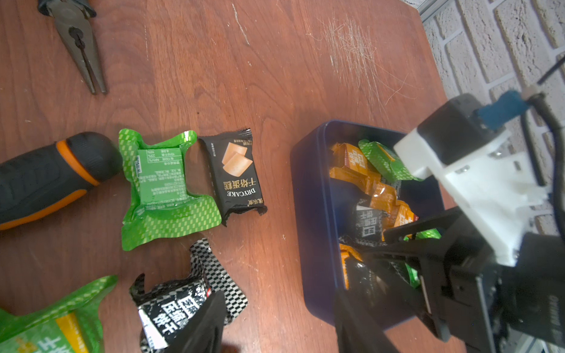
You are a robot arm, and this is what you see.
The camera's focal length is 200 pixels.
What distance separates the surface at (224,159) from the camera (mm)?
190 mm

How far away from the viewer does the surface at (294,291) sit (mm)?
203 mm

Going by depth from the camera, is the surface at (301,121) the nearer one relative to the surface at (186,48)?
no

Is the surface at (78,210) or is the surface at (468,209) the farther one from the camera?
the surface at (78,210)

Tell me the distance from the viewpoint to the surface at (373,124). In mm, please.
333 mm

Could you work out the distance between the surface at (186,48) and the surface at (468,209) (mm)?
271 mm

